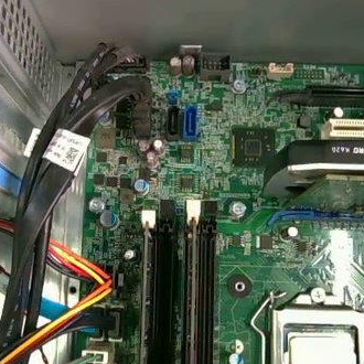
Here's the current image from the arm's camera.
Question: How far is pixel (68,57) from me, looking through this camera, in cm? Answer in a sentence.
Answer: Relative to the camera, pixel (68,57) sits at a depth of 24.7 cm.

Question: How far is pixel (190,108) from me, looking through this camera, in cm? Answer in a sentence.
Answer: Relative to the camera, pixel (190,108) sits at a depth of 22.8 cm.

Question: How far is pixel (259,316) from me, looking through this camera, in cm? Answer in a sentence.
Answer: Relative to the camera, pixel (259,316) sits at a depth of 21.4 cm.

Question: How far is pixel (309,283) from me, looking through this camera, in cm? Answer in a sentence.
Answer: Relative to the camera, pixel (309,283) sits at a depth of 21.8 cm.

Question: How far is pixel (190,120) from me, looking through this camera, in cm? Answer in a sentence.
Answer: Relative to the camera, pixel (190,120) sits at a depth of 22.6 cm.

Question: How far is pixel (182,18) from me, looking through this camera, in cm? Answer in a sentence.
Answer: Relative to the camera, pixel (182,18) sits at a depth of 21.2 cm.

